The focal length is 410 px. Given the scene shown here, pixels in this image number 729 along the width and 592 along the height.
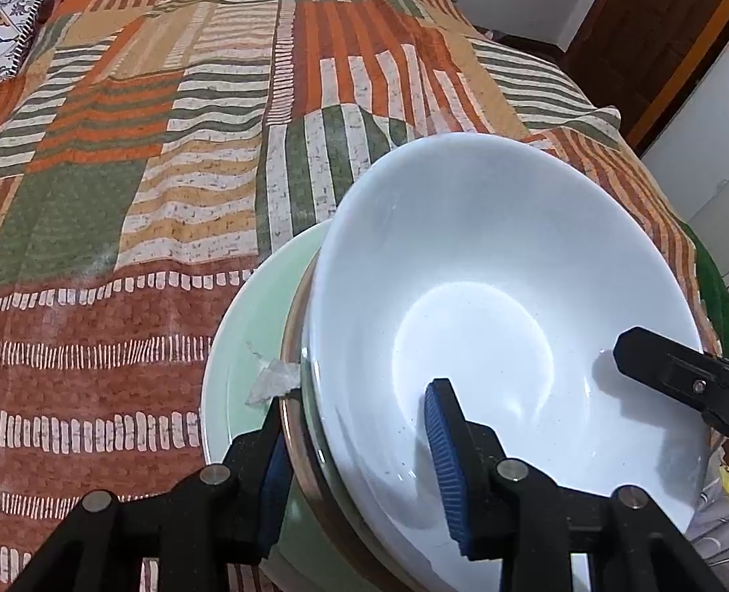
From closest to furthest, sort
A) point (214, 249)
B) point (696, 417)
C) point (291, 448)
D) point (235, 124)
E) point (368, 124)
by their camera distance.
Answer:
point (291, 448) < point (696, 417) < point (214, 249) < point (368, 124) < point (235, 124)

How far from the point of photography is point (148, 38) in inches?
12.89

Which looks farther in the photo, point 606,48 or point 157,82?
point 606,48

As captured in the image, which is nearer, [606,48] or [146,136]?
[146,136]

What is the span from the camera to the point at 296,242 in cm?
17.7

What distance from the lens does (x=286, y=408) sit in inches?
3.62

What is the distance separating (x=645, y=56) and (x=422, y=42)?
188.7cm

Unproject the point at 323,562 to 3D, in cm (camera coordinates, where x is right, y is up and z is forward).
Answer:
(-1.4, -9.0, 11.6)

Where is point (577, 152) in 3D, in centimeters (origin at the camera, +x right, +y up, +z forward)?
(16.5, 11.0, 27.2)

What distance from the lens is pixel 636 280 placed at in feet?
0.445

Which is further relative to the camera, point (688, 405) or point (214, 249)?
point (214, 249)

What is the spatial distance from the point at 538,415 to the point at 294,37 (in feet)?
1.215

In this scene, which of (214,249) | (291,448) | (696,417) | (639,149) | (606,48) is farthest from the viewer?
(606,48)

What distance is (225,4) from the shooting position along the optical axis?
15.17 inches

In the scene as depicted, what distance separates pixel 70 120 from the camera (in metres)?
0.246

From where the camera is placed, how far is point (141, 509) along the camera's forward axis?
66mm

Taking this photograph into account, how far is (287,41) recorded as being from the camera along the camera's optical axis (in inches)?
12.73

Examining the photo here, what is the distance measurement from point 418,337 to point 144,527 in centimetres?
9.9

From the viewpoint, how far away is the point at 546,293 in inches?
5.93

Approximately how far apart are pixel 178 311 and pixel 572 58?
8.072ft

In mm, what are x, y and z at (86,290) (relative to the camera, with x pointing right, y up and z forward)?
(-146, 3, 180)

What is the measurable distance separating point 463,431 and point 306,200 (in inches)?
6.11

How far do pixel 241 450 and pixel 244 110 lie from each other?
260mm
